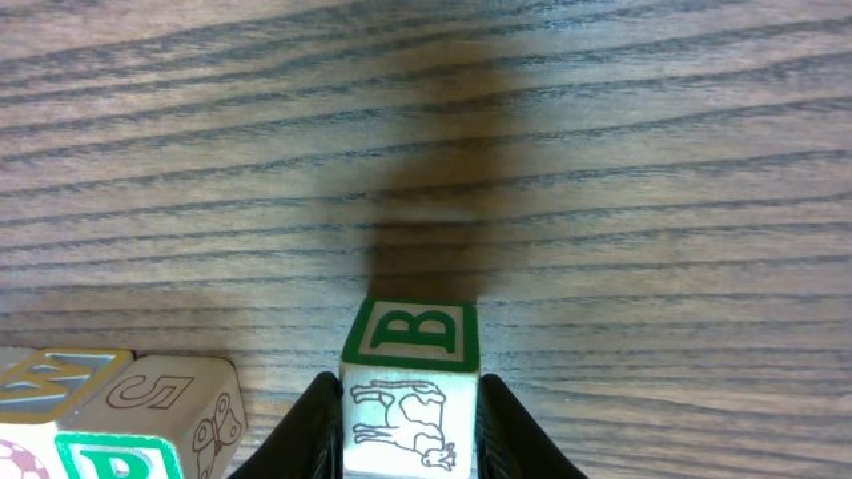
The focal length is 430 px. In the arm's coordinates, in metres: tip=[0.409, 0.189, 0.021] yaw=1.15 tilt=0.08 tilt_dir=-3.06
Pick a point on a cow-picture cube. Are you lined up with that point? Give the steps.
Cow-picture cube: pixel (409, 359)
Going straight down, the gripper lands at: (421, 396)
Gap right in the image ≈ -0.003 m
Gap up in the image ≈ 0.013 m
Image right, in the arm's axes = (cos(yaw), sin(yaw)) = (cos(1.15), sin(1.15)) = (0.408, 0.913)
Image up, in the arm's axes = (-sin(yaw), cos(yaw)) = (-0.913, 0.408)
Move = gap right × image right + gap up × image up = -0.003 × (0.408, 0.913) + 0.013 × (-0.913, 0.408) = (-0.013, 0.003) m
Goal = tip + move = (0.409, 0.189) + (-0.013, 0.003) = (0.396, 0.192) m
Distance to move = √((-0.013)² + 0.003²) = 0.013 m
Lined up (within 0.02 m)? 0.013 < 0.02, so yes
